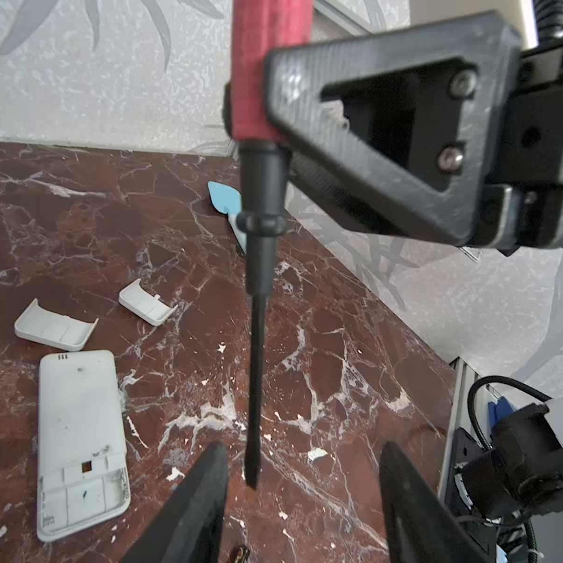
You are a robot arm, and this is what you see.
[INFO] jaw tip to the red-handled screwdriver @ (254, 83) distance (centimetres): 10.1
[INFO] end effector approach distance the white remote control @ (78, 428) (centimetres): 10.9
[INFO] side shift to align with the white remote control @ (78, 428) (centimetres; use signs: + is left): +17.1
